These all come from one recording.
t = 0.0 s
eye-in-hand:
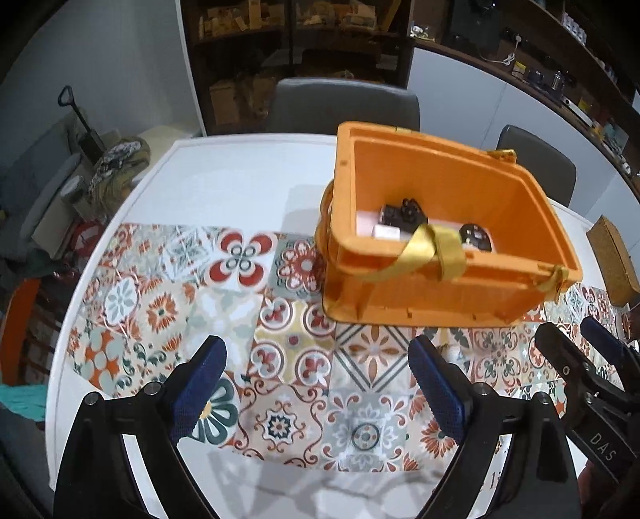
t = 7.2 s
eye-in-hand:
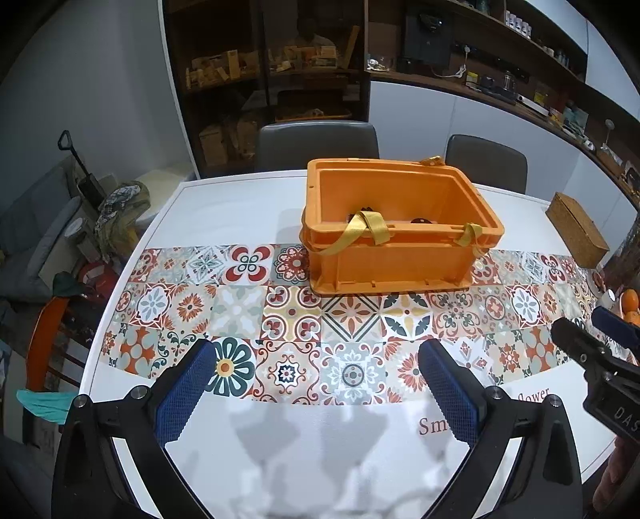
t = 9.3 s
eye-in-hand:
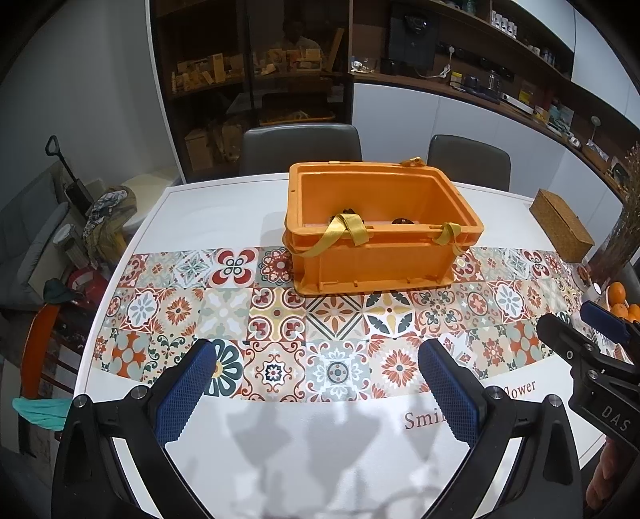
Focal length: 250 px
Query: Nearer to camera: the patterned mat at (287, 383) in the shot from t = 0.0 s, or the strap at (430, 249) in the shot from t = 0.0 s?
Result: the strap
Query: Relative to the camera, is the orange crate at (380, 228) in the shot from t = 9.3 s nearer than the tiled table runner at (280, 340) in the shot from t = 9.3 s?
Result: yes
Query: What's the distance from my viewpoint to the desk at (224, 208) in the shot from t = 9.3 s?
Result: 57.2 cm
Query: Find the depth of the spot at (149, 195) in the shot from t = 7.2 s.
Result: 108.7 cm
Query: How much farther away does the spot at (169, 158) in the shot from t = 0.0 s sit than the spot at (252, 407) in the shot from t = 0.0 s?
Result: 24.6 cm
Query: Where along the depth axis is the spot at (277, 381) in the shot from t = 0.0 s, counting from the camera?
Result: 24.5 cm
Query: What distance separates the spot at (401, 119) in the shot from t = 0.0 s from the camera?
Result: 49.6 cm
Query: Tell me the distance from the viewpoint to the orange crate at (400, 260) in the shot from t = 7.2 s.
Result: 34.2 cm
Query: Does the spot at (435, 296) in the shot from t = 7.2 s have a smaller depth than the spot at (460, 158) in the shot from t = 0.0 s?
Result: no
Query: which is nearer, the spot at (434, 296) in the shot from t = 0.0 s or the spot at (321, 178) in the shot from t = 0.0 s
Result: the spot at (434, 296) in the shot from t = 0.0 s
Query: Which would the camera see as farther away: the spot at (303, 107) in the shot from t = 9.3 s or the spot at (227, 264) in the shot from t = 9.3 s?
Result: the spot at (303, 107) in the shot from t = 9.3 s
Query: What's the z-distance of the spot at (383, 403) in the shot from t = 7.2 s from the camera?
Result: 28.8 cm
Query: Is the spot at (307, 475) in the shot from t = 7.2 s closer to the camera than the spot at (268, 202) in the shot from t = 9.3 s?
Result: yes
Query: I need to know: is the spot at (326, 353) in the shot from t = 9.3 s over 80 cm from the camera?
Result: no
